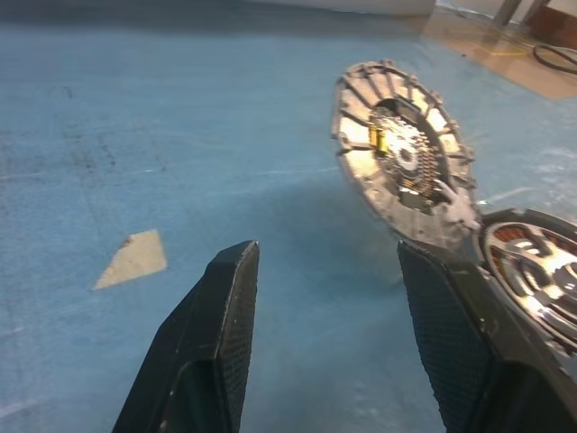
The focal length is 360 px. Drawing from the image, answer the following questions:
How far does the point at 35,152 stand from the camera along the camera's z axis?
198 mm

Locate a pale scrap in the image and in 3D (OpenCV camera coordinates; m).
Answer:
(132, 258), at (-0.073, 0.017, 0.161)

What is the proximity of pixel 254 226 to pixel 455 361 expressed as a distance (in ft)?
0.435

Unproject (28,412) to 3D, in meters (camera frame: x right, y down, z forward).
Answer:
(-0.084, 0.061, 0.112)

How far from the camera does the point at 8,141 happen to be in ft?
0.660

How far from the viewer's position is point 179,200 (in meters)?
0.193

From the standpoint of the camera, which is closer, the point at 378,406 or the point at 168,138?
the point at 378,406

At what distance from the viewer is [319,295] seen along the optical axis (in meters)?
0.166

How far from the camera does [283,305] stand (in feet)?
0.517

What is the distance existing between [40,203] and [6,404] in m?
0.097

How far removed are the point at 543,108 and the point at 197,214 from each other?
0.507 meters

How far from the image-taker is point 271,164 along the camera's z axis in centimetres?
23.6

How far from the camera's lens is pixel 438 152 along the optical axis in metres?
0.174

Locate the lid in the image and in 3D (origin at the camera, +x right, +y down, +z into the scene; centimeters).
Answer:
(404, 165), at (5.1, -2.5, 16.0)

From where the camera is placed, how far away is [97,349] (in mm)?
130

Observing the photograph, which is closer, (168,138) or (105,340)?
(105,340)

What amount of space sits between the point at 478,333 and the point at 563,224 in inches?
6.21

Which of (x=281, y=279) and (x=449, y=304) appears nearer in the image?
(x=449, y=304)

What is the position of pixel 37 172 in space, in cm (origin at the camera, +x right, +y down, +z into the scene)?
(-13.7, -2.7, 18.8)
